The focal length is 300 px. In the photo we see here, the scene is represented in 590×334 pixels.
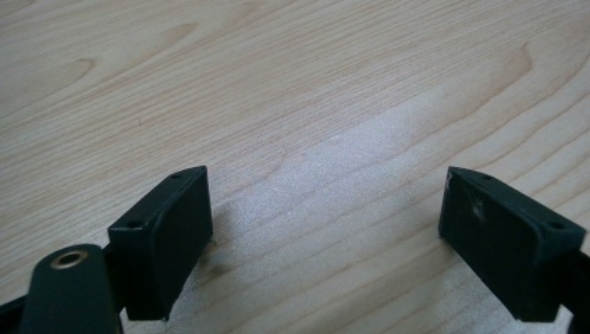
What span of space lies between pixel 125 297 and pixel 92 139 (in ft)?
0.262

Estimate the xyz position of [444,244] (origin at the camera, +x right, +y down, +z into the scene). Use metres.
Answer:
(0.049, 0.025, 0.098)

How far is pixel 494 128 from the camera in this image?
0.120m

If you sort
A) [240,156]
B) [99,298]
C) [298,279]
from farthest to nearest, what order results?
[240,156] > [298,279] > [99,298]

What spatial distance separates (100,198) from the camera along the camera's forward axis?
0.106 meters

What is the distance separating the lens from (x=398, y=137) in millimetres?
117

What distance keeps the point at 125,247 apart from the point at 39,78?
12.2 centimetres

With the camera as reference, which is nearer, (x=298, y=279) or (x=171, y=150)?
(x=298, y=279)

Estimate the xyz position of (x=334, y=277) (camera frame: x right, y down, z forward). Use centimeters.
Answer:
(1.2, 3.4, 9.3)

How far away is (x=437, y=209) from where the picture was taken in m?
0.104

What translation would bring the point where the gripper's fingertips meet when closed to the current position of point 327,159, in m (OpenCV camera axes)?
(0.002, -0.009, 0.001)

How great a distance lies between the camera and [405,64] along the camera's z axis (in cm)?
13.7

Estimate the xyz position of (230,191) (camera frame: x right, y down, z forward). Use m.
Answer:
(-0.023, 0.009, 0.107)

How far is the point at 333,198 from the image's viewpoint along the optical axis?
10.6cm

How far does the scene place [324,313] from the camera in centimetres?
8.8

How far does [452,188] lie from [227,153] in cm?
7.7

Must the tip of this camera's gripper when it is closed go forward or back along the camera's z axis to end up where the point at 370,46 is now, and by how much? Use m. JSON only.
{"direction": "forward", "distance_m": 0.031}

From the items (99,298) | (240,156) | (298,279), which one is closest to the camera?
(99,298)

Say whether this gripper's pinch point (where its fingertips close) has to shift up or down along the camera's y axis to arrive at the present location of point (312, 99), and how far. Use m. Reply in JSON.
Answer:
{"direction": "up", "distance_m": 0.035}

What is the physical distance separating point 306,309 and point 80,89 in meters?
0.131

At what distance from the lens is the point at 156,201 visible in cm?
7.0

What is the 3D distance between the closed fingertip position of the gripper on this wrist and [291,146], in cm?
1.9

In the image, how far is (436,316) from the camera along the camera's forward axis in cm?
8.8

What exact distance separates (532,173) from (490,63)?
5.7cm

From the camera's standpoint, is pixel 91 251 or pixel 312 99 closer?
pixel 91 251

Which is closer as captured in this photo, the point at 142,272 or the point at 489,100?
the point at 142,272

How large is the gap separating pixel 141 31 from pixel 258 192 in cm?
10.8
